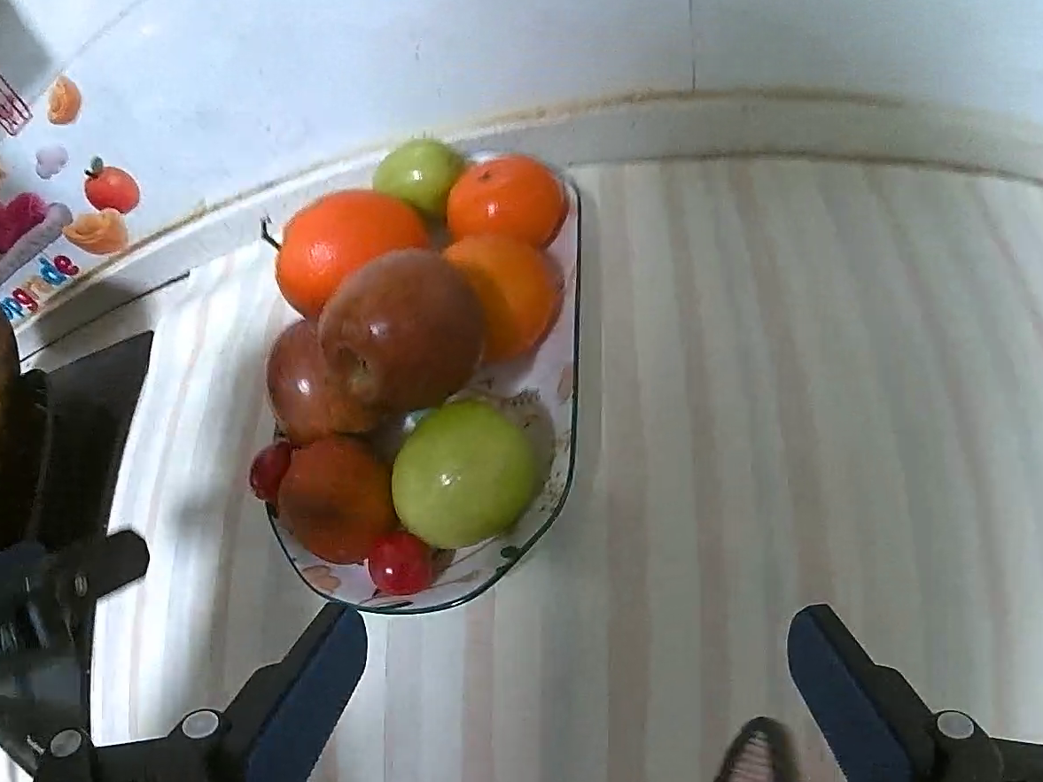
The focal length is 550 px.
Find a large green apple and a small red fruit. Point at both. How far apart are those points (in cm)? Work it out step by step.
Large green apple: pixel (463, 476), depth ~ 19.9 cm
Small red fruit: pixel (399, 564), depth ~ 20.9 cm
Gap in the image plane ~ 4.7 cm
Depth gap = 20.9 - 19.9 = 1.0 cm
Total distance = sqrt(gap in the image plane**2 + depth gap**2) = sqrt(4.7**2 + 1.0**2) = 4.8 cm
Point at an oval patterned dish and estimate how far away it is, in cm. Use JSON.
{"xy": [536, 388], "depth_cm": 25.6}
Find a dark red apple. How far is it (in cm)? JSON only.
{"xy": [403, 324], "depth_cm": 18.2}
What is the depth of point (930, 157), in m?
0.283
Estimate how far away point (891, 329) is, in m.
0.250
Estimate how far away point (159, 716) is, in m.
0.234
